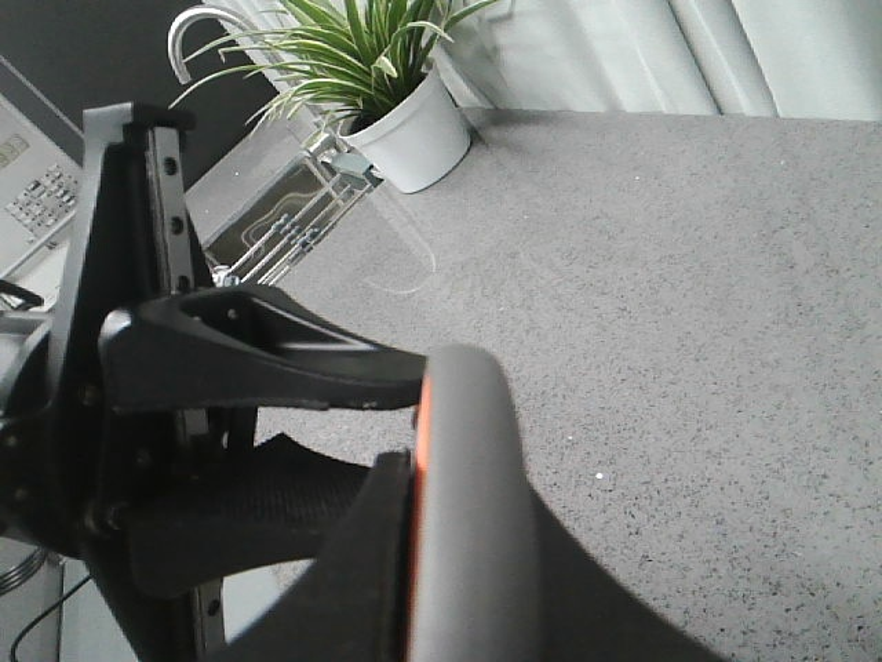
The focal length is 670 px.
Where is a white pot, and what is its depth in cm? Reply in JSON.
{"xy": [401, 124], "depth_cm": 97.6}
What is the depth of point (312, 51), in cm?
97.0
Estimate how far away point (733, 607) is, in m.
0.367
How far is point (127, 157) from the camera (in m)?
0.173
